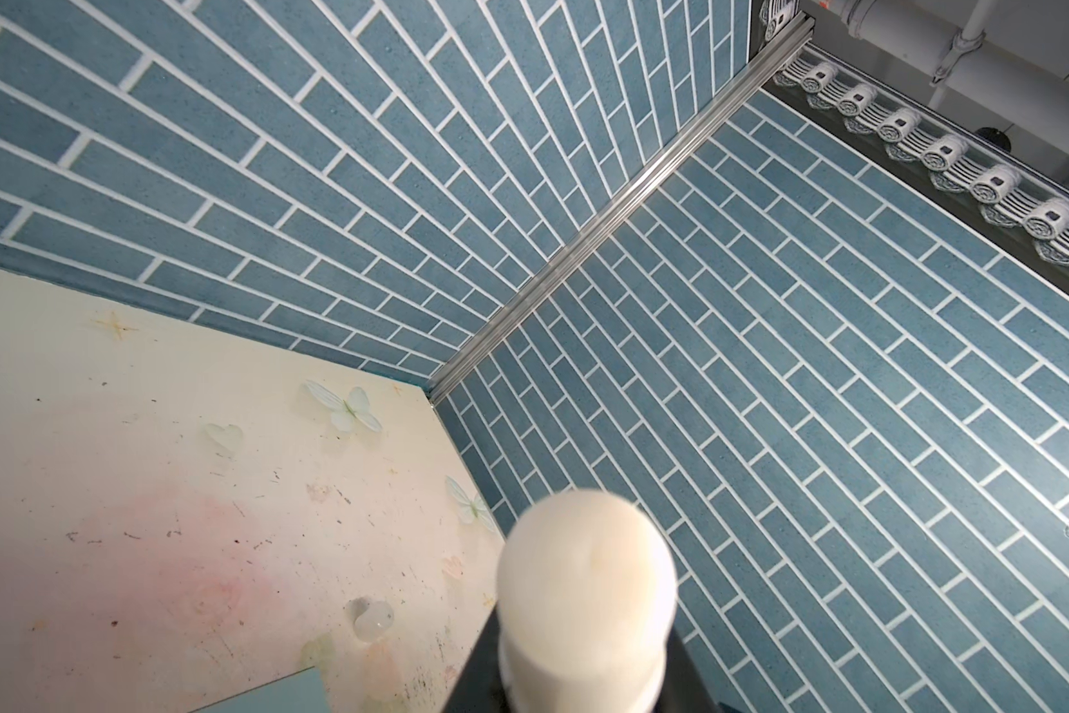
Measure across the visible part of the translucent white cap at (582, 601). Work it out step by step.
Actual size ≈ 2.5 cm
Opposite edges: (498, 601), (675, 601)
Size in pixels = 675 - 498 = 177 px
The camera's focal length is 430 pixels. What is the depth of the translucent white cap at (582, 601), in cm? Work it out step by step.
Depth = focal length · actual size / size in pixels = 430 · 2.5 / 177 = 6.1 cm
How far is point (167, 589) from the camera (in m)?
0.308
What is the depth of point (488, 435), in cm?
82.7
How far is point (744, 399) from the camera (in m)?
0.679
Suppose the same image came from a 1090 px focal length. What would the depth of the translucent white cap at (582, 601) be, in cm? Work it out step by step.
Depth = focal length · actual size / size in pixels = 1090 · 2.5 / 177 = 15.4 cm
